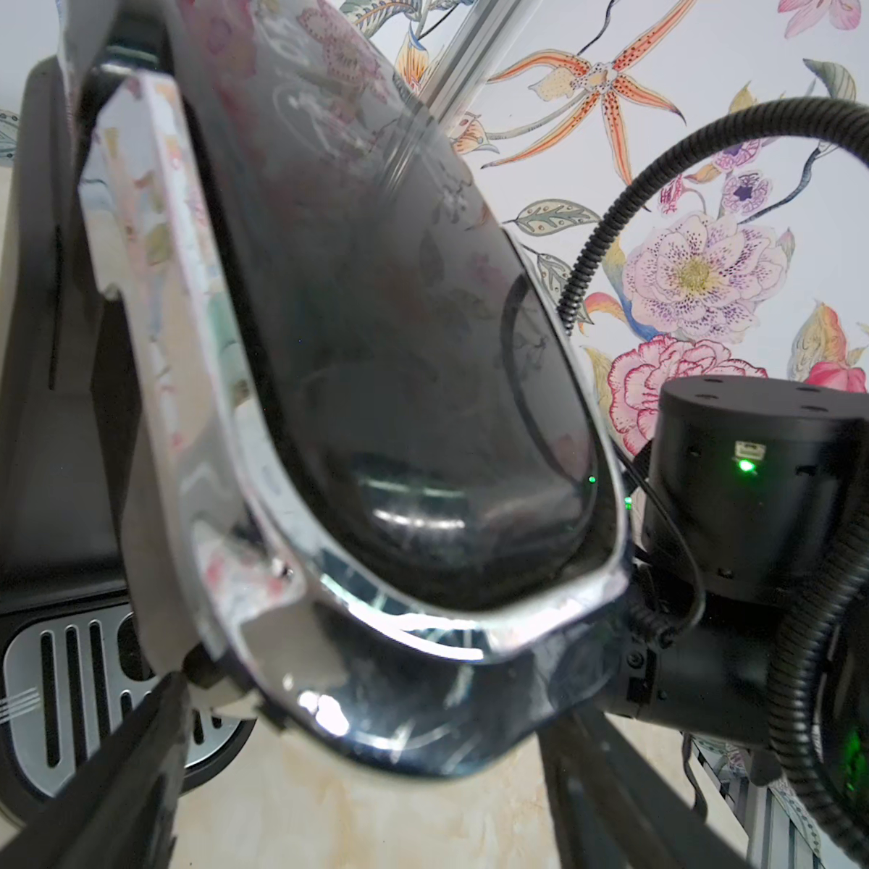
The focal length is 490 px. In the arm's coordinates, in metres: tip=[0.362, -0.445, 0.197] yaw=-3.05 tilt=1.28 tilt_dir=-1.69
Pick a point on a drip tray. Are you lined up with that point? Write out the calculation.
Drip tray: pixel (77, 674)
Going straight down, the gripper lands at: (127, 812)
Offset right in the image ~ -0.039 m
Offset up in the image ~ 0.039 m
Image right, in the arm's axes = (cos(yaw), sin(yaw)) = (cos(-3.05), sin(-3.05)) = (-0.996, -0.091)
Image up, in the arm's axes = (-sin(yaw), cos(yaw)) = (0.091, -0.996)
Move = offset right * image right + offset up * image up = -0.039 * (-0.996, -0.091) + 0.039 * (0.091, -0.996) = (0.042, -0.035) m
New position = tip + move = (0.362, -0.445) + (0.042, -0.035) = (0.404, -0.480) m
Length of the move = sqrt(0.042**2 + (-0.035)**2) = 0.055 m
Lined up (within 0.02 m)? 0.055 >= 0.02, so no
